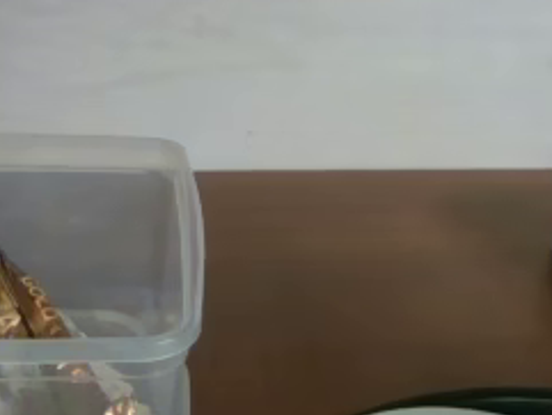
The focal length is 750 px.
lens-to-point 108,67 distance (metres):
0.584
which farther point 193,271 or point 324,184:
point 324,184
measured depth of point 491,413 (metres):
0.340
